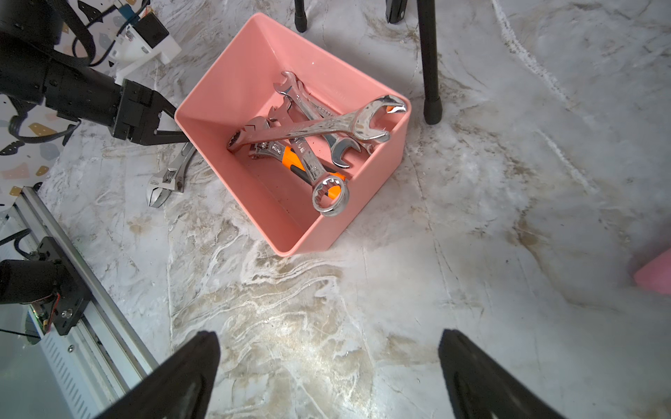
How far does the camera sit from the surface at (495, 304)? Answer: roughly 202 millimeters
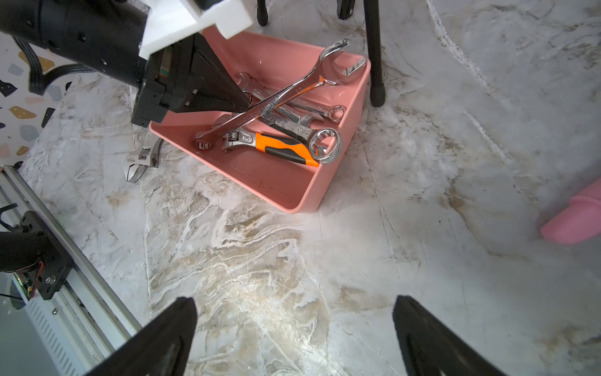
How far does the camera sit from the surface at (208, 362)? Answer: roughly 260 millimeters
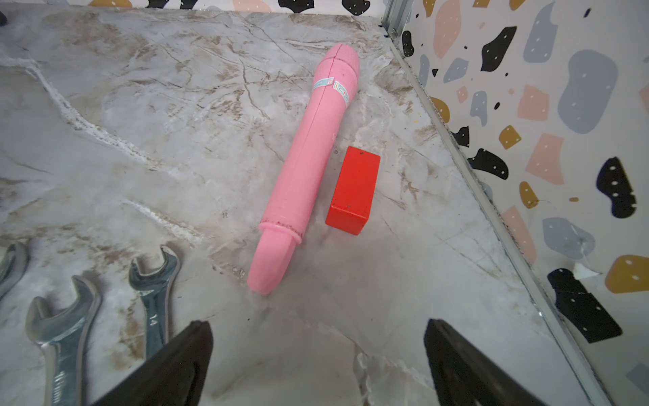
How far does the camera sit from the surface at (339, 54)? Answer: roughly 219 millimeters
